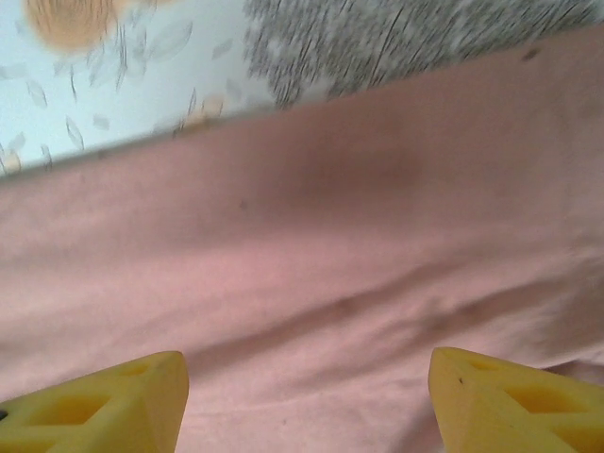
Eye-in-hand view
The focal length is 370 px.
distance from camera to point (334,54) = 14.4 centimeters.
depth at point (70,314) = 16.9 centimeters.
depth reading for point (306,250) = 15.3 centimeters.
distance camera to point (420,199) = 14.6 centimeters.
point (112,215) range from camera = 16.2 centimeters.
range to point (567,193) = 13.9 centimeters.
depth of point (94,257) = 16.5 centimeters.
